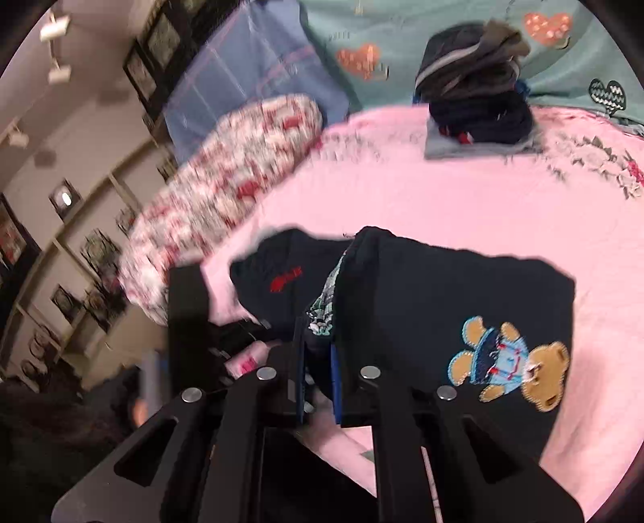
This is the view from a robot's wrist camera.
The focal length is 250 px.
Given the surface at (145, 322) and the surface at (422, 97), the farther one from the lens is the surface at (145, 322).
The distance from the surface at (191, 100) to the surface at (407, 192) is 130 centimetres.
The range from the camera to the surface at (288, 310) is 29 centimetres.
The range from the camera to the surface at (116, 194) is 167 centimetres.
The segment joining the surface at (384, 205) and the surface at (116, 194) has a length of 241 centimetres.
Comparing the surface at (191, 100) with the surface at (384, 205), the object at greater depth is the surface at (191, 100).
